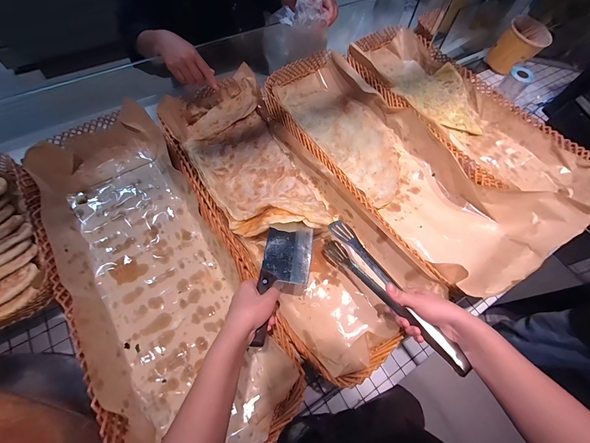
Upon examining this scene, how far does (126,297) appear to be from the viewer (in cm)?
56.9

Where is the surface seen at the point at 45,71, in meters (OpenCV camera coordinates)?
(-1.758, -1.057, 1.917)

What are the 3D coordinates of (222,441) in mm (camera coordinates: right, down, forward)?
(-84, 254, 315)

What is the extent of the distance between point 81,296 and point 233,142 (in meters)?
0.492

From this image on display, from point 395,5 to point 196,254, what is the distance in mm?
1180

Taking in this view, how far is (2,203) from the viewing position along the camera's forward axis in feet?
1.927

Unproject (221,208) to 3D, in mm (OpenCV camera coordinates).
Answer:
(-168, -29, 623)

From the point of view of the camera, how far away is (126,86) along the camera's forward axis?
826 mm

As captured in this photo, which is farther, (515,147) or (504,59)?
(504,59)

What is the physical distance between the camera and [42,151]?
611 millimetres

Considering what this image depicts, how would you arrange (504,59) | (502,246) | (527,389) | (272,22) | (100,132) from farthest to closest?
(504,59) → (272,22) → (100,132) → (502,246) → (527,389)

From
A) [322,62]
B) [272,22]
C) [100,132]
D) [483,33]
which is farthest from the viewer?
[483,33]

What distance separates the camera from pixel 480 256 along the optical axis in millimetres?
617

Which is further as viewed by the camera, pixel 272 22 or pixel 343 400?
pixel 272 22

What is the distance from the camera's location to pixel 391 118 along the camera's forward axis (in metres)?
0.827

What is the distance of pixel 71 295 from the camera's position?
491 mm

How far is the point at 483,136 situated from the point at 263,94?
715 millimetres

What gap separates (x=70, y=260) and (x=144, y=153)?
12.06 inches

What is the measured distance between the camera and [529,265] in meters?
0.553

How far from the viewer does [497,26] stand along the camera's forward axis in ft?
4.039

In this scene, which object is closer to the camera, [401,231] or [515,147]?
[401,231]

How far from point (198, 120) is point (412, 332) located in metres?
0.737

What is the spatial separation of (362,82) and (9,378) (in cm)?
105.6
